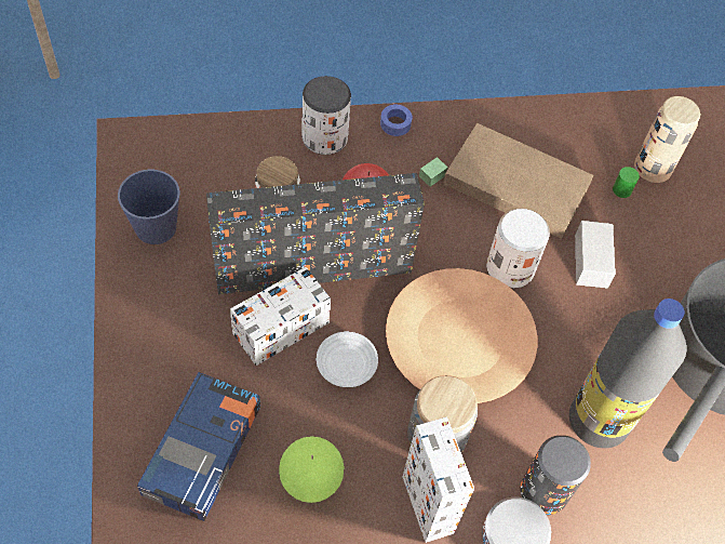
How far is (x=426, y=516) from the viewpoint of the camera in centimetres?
125.1

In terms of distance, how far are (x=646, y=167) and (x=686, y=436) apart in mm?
516

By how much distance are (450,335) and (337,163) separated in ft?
1.14

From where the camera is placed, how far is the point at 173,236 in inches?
59.57

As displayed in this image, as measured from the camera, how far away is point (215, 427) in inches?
51.84

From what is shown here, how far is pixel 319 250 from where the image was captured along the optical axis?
4.618 feet

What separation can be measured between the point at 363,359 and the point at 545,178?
422mm

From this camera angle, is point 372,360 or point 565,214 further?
point 565,214

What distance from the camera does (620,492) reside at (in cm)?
134.3

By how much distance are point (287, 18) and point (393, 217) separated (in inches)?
65.04

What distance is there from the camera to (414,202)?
1351 mm

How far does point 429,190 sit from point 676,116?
39.1cm

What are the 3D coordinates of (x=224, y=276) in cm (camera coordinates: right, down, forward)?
(-19.5, 0.6, 142.5)

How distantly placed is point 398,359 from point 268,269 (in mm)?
223

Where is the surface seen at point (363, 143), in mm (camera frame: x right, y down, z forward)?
(2, -208, 1627)

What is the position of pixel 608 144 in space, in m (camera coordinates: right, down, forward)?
(0.408, -0.211, 1.657)

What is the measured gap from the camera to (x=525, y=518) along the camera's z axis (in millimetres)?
1281

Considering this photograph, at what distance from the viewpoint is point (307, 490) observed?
126.0 cm

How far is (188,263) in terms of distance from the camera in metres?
1.49
